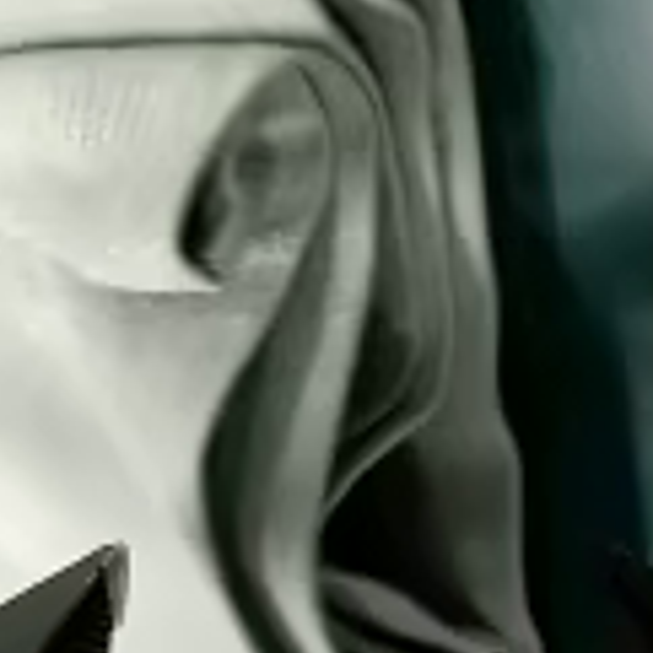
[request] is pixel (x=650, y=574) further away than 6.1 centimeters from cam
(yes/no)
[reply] Yes.
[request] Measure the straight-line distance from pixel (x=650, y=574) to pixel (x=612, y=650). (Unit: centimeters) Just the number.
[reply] 1.1
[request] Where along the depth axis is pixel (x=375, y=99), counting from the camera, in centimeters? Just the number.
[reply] 16.7
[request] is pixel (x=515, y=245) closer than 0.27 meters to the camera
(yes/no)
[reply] Yes.
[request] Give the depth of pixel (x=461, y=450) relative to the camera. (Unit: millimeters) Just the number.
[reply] 178
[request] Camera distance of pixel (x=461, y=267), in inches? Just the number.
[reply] 6.7
